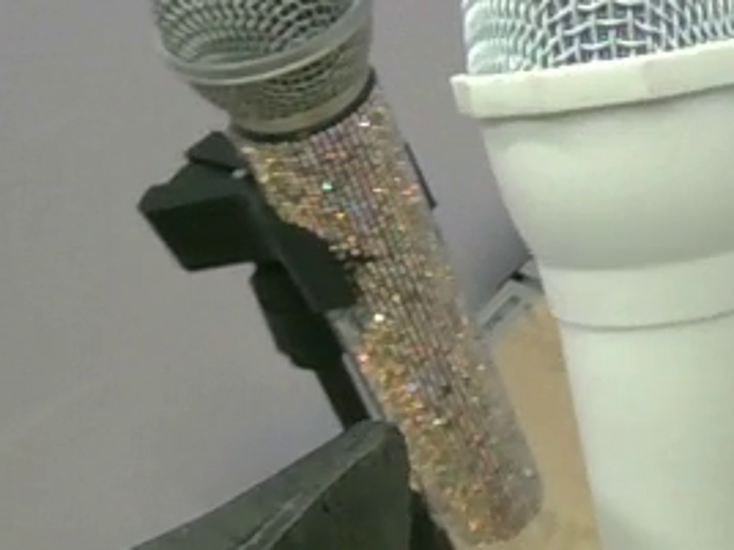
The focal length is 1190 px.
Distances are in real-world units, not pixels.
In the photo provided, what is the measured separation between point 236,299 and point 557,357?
183 mm

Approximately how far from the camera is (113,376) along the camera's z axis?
643mm

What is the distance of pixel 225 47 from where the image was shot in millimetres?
289

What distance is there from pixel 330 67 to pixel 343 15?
0.041ft

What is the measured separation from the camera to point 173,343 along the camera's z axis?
659 mm

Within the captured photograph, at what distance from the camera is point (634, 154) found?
0.457ft

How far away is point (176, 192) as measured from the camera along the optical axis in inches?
14.72

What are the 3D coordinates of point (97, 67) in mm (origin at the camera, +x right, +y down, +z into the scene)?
(-115, -93, 585)

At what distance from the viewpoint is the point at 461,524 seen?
0.410m

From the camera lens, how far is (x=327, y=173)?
1.034 ft

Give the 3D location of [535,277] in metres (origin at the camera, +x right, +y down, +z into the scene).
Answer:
(0.112, 0.002, 0.790)

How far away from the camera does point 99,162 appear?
1.976ft

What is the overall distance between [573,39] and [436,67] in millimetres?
588

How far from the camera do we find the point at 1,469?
618 mm

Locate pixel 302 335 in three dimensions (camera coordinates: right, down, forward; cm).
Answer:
(-1.8, 1.9, 39.1)
